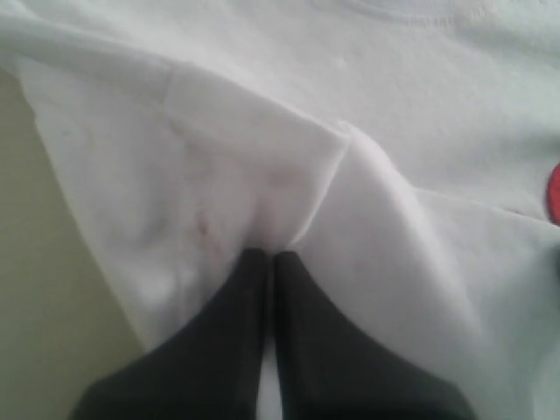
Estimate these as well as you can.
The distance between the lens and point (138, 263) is 4.7 in.
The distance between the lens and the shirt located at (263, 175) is 5.3 in.
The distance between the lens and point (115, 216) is 4.7 in.
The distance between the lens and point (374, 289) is 5.4 in.
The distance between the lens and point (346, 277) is 5.4 in.
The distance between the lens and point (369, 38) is 6.1 in.
